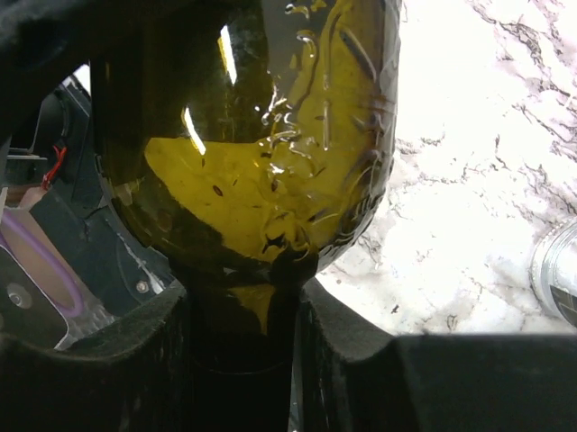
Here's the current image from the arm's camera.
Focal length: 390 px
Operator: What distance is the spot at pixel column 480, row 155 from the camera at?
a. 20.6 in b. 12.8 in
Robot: b
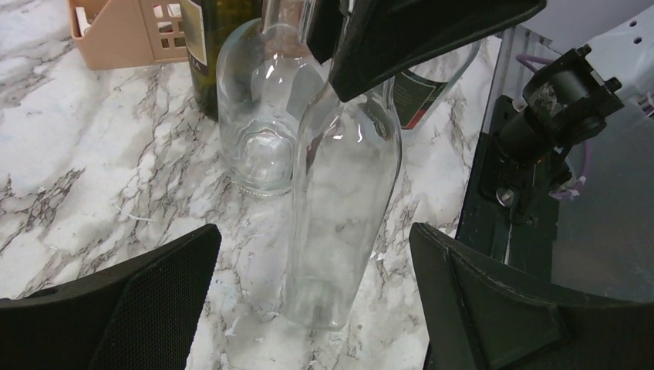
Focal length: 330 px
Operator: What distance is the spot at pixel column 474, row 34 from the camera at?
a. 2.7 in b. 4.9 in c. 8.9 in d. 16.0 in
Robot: b
